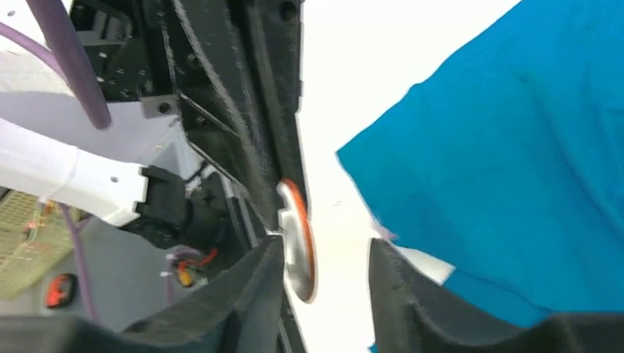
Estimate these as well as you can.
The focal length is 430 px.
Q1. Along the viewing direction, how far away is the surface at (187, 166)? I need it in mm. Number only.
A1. 749

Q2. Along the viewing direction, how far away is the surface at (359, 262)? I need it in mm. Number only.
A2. 470

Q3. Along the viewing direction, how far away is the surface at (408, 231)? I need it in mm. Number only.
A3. 444

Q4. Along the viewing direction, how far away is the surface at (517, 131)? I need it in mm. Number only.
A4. 410

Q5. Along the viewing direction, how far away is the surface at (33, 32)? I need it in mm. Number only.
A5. 288

